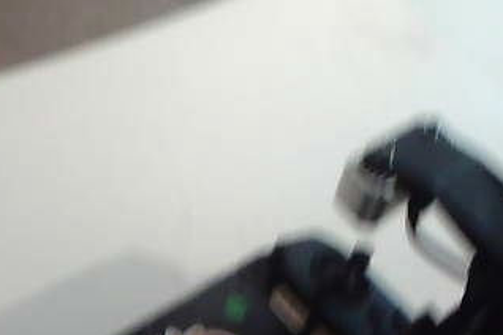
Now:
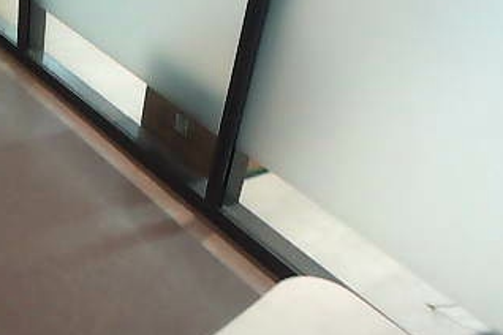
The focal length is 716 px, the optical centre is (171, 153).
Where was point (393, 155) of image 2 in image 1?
out of view
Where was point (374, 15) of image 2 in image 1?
out of view
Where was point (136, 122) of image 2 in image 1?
out of view
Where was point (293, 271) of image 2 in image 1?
hidden
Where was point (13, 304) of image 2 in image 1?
out of view
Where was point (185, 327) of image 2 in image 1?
hidden
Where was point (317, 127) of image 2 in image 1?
out of view
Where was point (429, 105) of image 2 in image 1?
out of view
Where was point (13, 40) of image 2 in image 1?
out of view
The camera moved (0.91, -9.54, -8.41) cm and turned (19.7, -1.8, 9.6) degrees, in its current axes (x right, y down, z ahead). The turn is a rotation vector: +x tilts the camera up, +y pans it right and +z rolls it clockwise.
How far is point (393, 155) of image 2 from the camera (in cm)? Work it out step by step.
Match in image 1: out of view, so can't triangulate
Depth by eye ≈ 150.1 cm
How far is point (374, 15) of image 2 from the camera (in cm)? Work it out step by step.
Match in image 1: out of view, so can't triangulate
Depth by eye ≈ 146.2 cm
